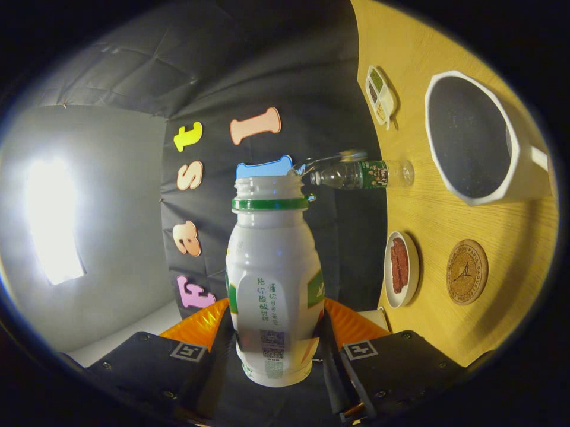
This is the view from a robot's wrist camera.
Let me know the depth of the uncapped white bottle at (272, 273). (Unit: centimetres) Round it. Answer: Somewhere near 8 centimetres.
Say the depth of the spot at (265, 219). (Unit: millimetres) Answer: I'd say 84 millimetres.
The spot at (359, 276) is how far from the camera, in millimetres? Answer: About 706 millimetres.
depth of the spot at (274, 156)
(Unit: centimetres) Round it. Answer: About 82 centimetres.
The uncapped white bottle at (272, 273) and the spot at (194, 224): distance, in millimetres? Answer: approx 1068 millimetres
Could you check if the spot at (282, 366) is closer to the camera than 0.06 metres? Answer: No
